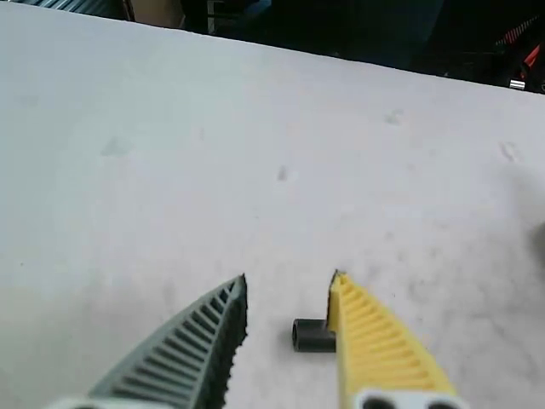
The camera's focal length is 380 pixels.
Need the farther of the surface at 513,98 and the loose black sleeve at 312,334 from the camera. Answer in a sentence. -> Comparing the loose black sleeve at 312,334 and the surface at 513,98, the more distant object is the surface at 513,98.
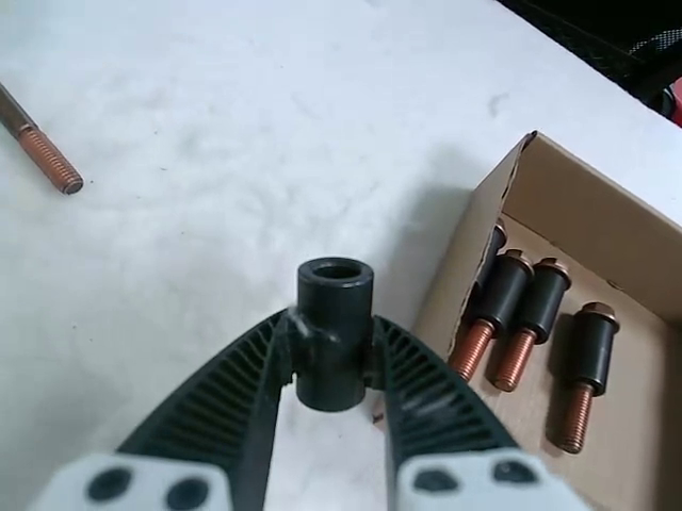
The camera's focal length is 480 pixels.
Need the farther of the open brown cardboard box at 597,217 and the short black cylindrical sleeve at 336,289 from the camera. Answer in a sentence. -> Comparing the short black cylindrical sleeve at 336,289 and the open brown cardboard box at 597,217, the more distant object is the open brown cardboard box.
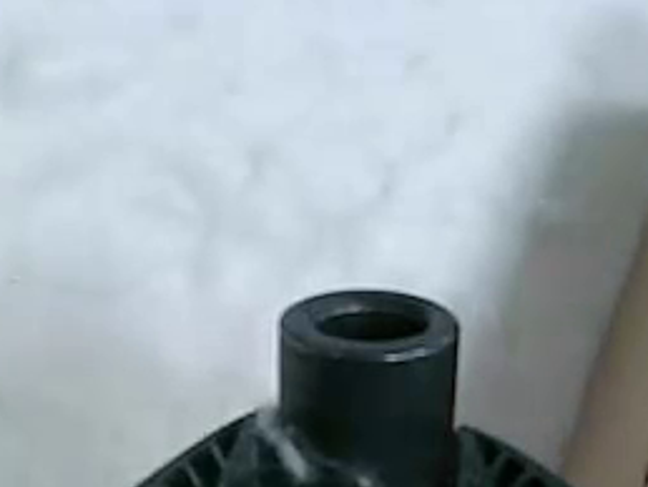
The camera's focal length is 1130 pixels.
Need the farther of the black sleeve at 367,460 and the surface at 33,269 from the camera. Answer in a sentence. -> Comparing the surface at 33,269 and the black sleeve at 367,460, the more distant object is the surface at 33,269.
